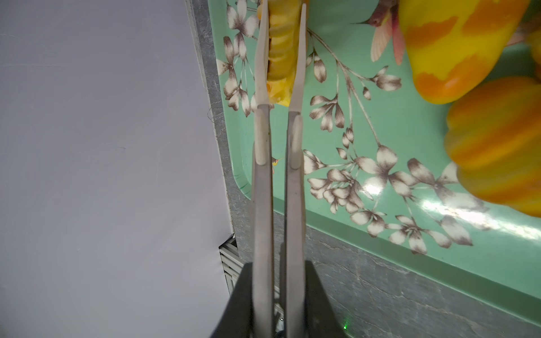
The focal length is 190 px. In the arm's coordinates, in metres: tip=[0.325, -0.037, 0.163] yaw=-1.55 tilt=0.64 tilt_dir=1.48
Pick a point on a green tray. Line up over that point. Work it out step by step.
Green tray: at (487, 264)
Going straight down, the gripper lands at: (355, 170)
Gap right in the picture ≈ 0.119 m
Gap up in the picture ≈ -0.053 m
Picture right, in the arm's axes = (cos(yaw), sin(yaw)) = (cos(-1.55), sin(-1.55)) = (0.021, -1.000)
Picture up, in the arm's axes = (-sin(yaw), cos(yaw)) = (1.000, 0.021)
Move = gap right * picture right + gap up * picture up = 0.119 * (0.021, -1.000) + (-0.053) * (1.000, 0.021) = (-0.051, -0.120) m
Target = tip + move = (0.325, -0.037) + (-0.051, -0.120) = (0.274, -0.157) m
Length of the move = sqrt((-0.051)^2 + (-0.120)^2) = 0.130 m
Lined up to begin with (within 0.02 m)? 0.130 >= 0.02, so no
